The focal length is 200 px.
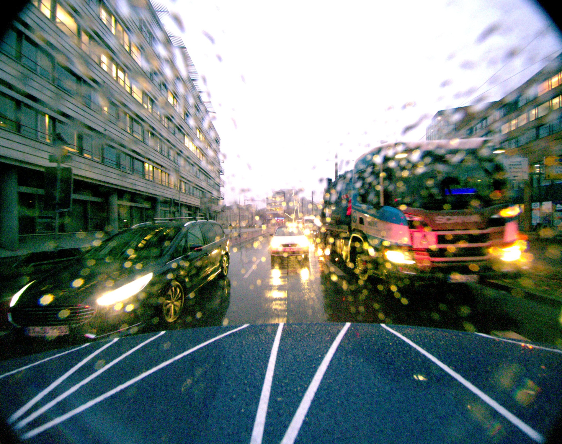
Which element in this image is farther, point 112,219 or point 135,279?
point 112,219

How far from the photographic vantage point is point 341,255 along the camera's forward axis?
6.51m

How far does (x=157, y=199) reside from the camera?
20.8 m

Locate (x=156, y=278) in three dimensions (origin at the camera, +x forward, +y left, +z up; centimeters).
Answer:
(295, 187, -82)

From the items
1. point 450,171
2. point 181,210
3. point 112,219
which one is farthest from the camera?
point 181,210

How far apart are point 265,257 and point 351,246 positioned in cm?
534

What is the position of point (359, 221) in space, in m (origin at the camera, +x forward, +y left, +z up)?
(4.67, -1.84, 0.07)

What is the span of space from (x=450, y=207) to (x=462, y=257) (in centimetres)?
95

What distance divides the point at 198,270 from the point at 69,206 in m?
9.24

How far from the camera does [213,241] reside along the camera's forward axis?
17.8ft

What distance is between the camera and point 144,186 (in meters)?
17.8

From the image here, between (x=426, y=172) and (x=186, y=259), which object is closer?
(x=186, y=259)

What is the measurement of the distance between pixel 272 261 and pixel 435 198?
20.8 feet

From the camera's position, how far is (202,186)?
33386mm

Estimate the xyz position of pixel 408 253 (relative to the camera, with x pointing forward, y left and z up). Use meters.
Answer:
(3.44, -2.20, -0.52)

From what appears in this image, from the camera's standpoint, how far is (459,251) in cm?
335

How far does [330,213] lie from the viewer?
8948mm

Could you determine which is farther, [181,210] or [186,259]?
[181,210]

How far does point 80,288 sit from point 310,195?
51.1 meters

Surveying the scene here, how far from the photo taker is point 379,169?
12.9 ft

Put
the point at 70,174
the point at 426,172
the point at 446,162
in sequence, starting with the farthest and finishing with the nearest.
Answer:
1. the point at 70,174
2. the point at 426,172
3. the point at 446,162

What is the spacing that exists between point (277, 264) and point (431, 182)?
594 cm

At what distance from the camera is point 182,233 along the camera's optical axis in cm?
409
